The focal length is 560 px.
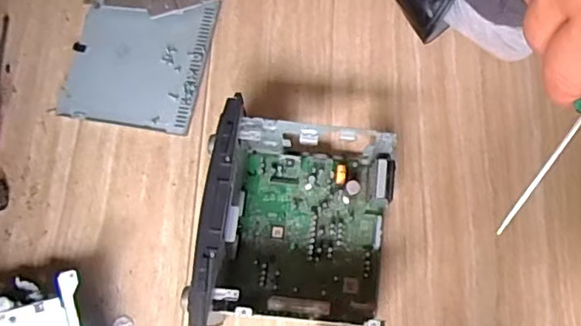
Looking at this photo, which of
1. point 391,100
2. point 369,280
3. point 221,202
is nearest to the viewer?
point 221,202

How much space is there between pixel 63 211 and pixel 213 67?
0.231 m

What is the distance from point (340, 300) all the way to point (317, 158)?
0.492ft

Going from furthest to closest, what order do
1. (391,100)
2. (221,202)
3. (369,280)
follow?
(391,100) → (369,280) → (221,202)

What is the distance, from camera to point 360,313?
0.568m

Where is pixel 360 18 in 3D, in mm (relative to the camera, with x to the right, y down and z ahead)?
(87, -181, 688)

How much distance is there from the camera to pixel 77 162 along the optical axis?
654mm

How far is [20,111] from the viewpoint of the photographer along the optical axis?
67.4cm

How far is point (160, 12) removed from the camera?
67.8 cm

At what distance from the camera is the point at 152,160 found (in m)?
0.647

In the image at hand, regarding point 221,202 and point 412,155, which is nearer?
point 221,202

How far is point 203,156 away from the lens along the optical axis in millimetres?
646

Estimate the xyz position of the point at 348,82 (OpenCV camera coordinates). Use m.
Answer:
(0.070, -0.096, 0.661)

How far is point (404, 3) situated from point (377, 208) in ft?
0.807

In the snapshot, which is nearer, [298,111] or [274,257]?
[274,257]

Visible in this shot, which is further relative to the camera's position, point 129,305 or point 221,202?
point 129,305

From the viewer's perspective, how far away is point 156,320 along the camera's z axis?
600 millimetres

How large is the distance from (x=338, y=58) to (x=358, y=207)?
0.619 feet

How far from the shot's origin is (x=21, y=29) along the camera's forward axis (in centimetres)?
70.4

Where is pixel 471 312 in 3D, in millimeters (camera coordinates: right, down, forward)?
(189, 156, 577)

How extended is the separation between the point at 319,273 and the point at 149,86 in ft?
0.976

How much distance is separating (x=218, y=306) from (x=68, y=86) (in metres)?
0.346

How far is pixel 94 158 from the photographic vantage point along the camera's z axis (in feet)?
2.145
